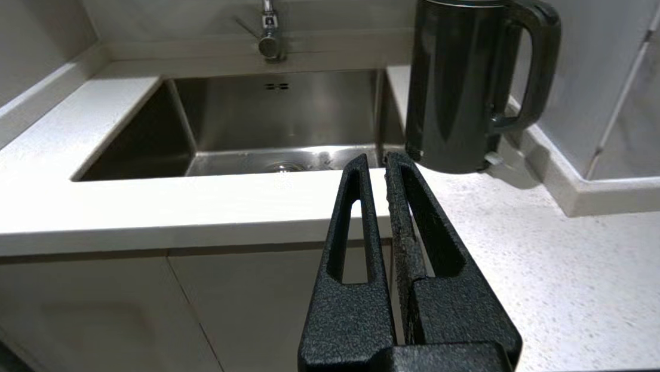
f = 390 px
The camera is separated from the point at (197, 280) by 0.565 m.
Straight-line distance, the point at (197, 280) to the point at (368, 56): 0.585 m.
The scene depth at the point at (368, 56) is 0.856 m.
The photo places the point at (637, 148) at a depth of 0.408 m.
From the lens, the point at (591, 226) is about 0.429 m away.
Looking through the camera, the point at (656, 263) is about 0.384 m away.
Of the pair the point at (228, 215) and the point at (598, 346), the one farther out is the point at (228, 215).
